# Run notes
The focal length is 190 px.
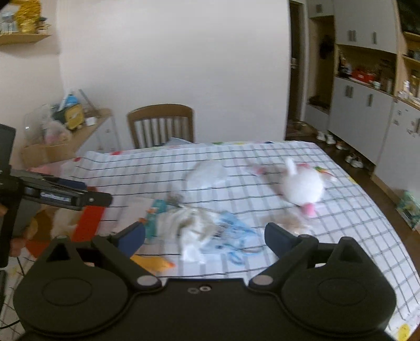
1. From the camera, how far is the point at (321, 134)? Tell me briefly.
I'd say 2.38 meters.
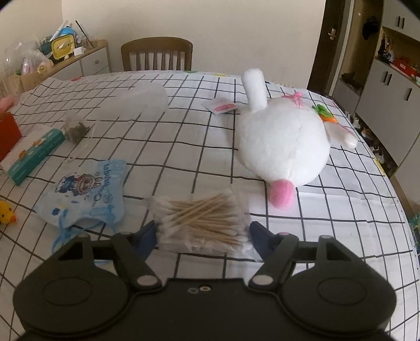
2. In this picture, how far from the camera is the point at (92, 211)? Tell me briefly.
It's 0.16 meters away.
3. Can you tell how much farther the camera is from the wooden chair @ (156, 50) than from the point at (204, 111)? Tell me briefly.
It's 0.60 meters deeper.
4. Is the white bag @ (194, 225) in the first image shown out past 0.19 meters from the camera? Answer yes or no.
Yes
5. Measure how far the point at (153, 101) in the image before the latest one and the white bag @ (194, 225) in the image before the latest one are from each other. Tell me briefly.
Approximately 1.09 meters.
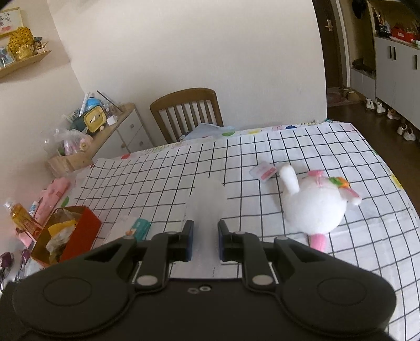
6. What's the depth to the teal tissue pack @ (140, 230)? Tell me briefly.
Roughly 0.37 meters from the viewpoint.
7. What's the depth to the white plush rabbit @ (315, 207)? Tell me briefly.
Depth: 0.24 meters.
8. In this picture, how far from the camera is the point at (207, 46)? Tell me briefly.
About 0.94 meters.
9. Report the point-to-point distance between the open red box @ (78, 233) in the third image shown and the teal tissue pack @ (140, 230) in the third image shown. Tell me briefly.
Best guess: 0.16 meters.
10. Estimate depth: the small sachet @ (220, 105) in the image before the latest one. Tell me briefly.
I'd say 0.32 meters.
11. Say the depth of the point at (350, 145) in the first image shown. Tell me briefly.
1.92 meters or so.
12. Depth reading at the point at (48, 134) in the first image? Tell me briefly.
I'd estimate 0.68 meters.
